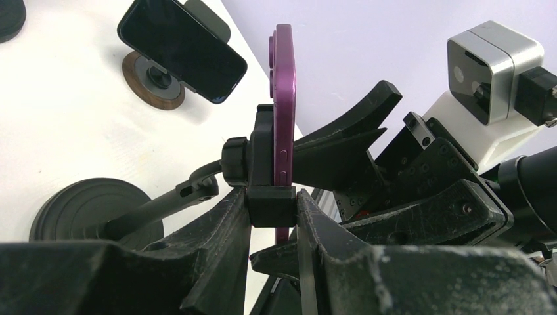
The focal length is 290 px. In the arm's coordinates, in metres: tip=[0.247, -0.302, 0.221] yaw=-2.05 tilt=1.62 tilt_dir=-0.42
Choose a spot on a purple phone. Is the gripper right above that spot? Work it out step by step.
Purple phone: at (281, 46)
Going straight down, the gripper lands at: (91, 281)
Offset right in the picture ≈ -0.046 m, ignoring height (the point only appears right of the landing spot because of the viewpoint)
Offset up in the picture ≈ 0.032 m
Picture right, in the arm's axes = (cos(yaw), sin(yaw)) = (cos(-2.05), sin(-2.05)) = (-0.461, -0.887)
Picture up, in the arm's axes = (-sin(yaw), cos(yaw)) = (0.887, -0.461)
Move = offset right · picture right + offset up · picture up = -0.046 · (-0.461, -0.887) + 0.032 · (0.887, -0.461) = (0.050, 0.026) m
New position = tip + move = (0.247, -0.302) + (0.050, 0.026) = (0.297, -0.276) m
Length of the move = √(0.050² + 0.026²) = 0.056 m
Lined up (within 0.02 m)? 0.056 ≥ 0.02, so no
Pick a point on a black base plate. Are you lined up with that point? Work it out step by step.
Black base plate: at (95, 199)
Going straight down, the gripper lands at: (91, 281)
Offset right in the picture ≈ -0.031 m
Offset up in the picture ≈ 0.065 m
Picture right, in the arm's axes = (cos(yaw), sin(yaw)) = (cos(-2.05), sin(-2.05)) = (-0.461, -0.887)
Picture up, in the arm's axes = (-sin(yaw), cos(yaw)) = (0.887, -0.461)
Move = offset right · picture right + offset up · picture up = -0.031 · (-0.461, -0.887) + 0.065 · (0.887, -0.461) = (0.072, -0.002) m
New position = tip + move = (0.247, -0.302) + (0.072, -0.002) = (0.319, -0.304) m
Length of the move = √(0.072² + (-0.002)²) = 0.072 m
Lined up (within 0.02 m)? 0.072 ≥ 0.02, so no
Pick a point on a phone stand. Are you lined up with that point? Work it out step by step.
Phone stand: at (157, 88)
Going straight down, the gripper lands at: (91, 281)
Offset right in the picture ≈ -0.033 m, ignoring height (the point only appears right of the landing spot because of the viewpoint)
Offset up in the picture ≈ 0.249 m
Picture right, in the arm's axes = (cos(yaw), sin(yaw)) = (cos(-2.05), sin(-2.05)) = (-0.461, -0.887)
Picture up, in the arm's axes = (-sin(yaw), cos(yaw)) = (0.887, -0.461)
Move = offset right · picture right + offset up · picture up = -0.033 · (-0.461, -0.887) + 0.249 · (0.887, -0.461) = (0.236, -0.086) m
New position = tip + move = (0.247, -0.302) + (0.236, -0.086) = (0.483, -0.388) m
Length of the move = √(0.236² + (-0.086)²) = 0.251 m
Lined up (within 0.02 m)? 0.251 ≥ 0.02, so no
